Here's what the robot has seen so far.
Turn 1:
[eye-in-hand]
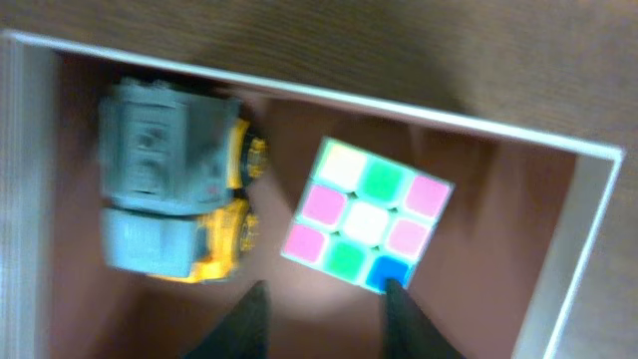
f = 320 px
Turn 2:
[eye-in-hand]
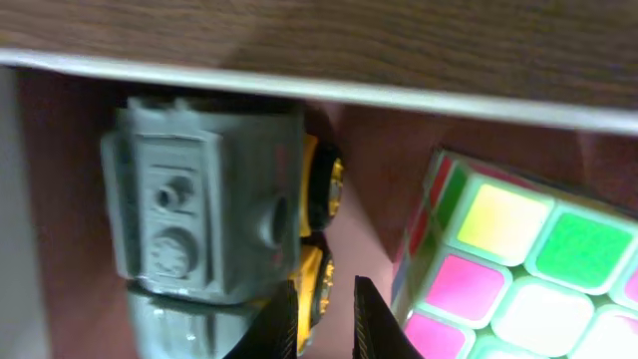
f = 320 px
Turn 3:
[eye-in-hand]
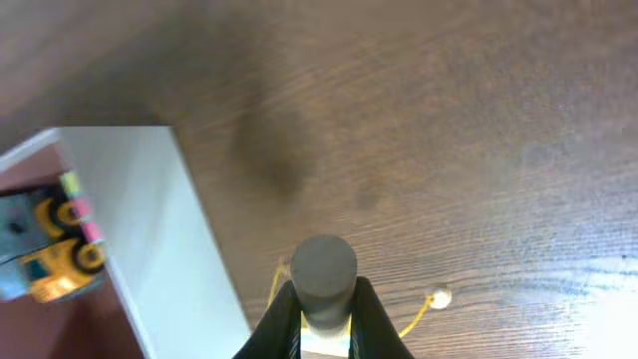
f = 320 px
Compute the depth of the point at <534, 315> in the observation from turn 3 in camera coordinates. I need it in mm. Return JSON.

{"result_mm": 206}

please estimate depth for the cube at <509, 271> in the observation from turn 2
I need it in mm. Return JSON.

{"result_mm": 75}

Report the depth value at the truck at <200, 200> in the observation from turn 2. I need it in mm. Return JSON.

{"result_mm": 76}

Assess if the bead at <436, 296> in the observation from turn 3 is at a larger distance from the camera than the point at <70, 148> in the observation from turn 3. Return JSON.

{"result": true}

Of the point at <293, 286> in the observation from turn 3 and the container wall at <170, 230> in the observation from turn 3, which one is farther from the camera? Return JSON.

{"result": "container wall at <170, 230> in the observation from turn 3"}

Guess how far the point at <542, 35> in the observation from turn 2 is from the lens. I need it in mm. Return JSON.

{"result_mm": 112}

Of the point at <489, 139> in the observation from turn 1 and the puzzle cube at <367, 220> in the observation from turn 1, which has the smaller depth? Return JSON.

{"result": "puzzle cube at <367, 220> in the observation from turn 1"}

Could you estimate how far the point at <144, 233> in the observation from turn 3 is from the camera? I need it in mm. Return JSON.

{"result_mm": 210}

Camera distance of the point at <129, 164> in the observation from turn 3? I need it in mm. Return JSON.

{"result_mm": 219}

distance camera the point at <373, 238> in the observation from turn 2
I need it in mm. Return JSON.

{"result_mm": 142}

